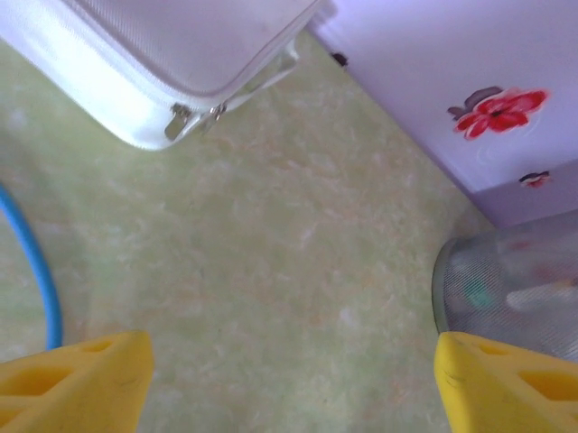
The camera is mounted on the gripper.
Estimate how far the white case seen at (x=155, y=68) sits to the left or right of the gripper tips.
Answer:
8.8 centimeters to the left
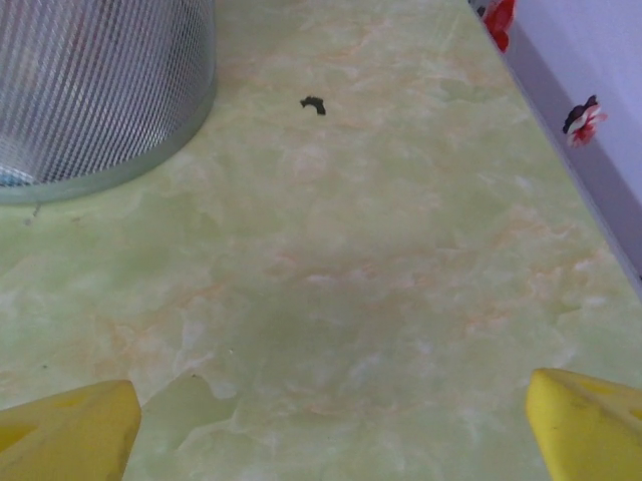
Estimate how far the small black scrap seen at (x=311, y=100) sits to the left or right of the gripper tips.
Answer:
1.1 centimeters to the left
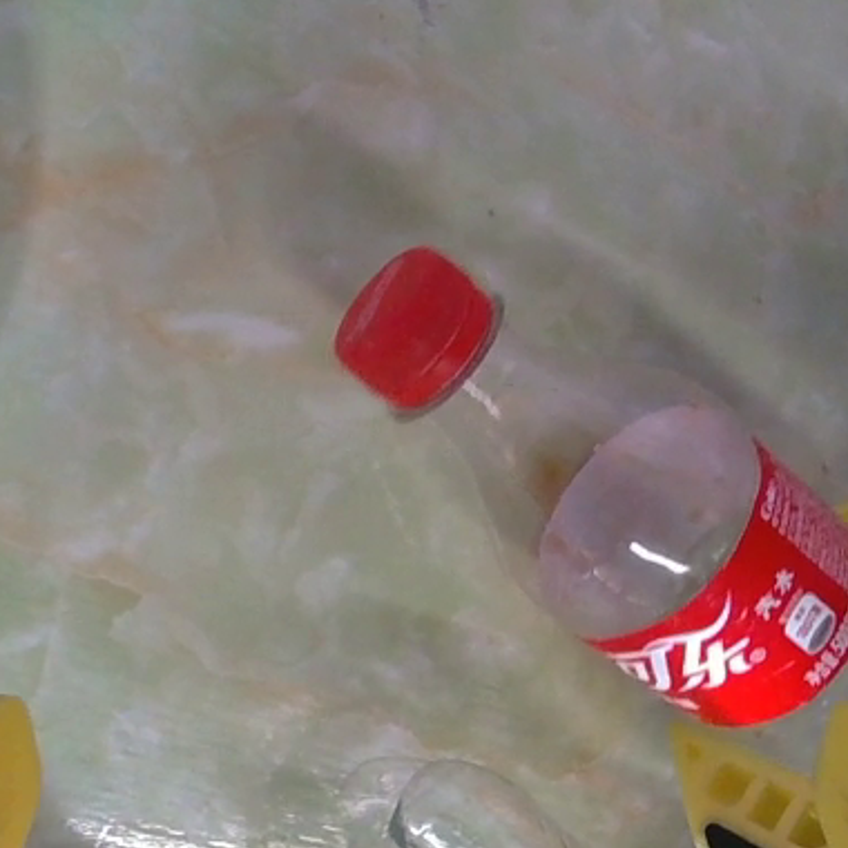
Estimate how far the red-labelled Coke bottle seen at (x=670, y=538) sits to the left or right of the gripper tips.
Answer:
5.1 centimeters to the right
